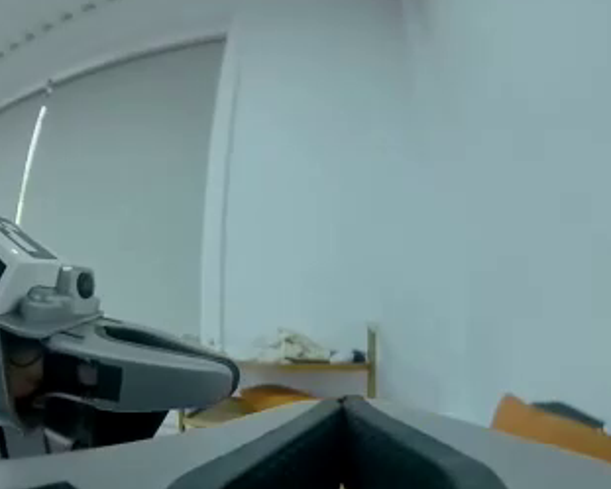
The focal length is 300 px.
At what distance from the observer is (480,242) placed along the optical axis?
829 millimetres

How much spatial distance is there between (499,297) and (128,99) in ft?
7.591

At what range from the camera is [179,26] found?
166.1 centimetres

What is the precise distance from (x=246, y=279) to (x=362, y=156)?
746mm

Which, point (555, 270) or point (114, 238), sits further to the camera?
point (114, 238)

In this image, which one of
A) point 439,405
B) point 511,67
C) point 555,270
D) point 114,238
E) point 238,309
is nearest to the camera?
point 555,270

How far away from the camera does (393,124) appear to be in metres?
1.288

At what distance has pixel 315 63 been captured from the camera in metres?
1.405

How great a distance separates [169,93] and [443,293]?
75.46 inches

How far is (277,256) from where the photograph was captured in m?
1.264

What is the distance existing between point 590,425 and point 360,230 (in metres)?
1.024

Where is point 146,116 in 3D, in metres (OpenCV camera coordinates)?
(-1.006, -0.795, 1.701)

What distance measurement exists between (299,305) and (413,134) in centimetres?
92.5

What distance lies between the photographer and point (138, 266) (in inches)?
60.39

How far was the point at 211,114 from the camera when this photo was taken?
1.614 meters

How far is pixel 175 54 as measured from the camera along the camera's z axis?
1.778 metres

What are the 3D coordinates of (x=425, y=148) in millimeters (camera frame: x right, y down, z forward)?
(538, -445, 1248)

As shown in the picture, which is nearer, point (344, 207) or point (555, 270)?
point (555, 270)

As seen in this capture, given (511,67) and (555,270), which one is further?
(511,67)

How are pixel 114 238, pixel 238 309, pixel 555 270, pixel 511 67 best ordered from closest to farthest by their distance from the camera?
pixel 555 270 → pixel 511 67 → pixel 238 309 → pixel 114 238

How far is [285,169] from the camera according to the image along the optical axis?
52.12 inches

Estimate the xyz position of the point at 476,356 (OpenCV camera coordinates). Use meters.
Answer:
(0.552, 0.368, 0.833)

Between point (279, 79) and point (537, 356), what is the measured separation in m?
1.559
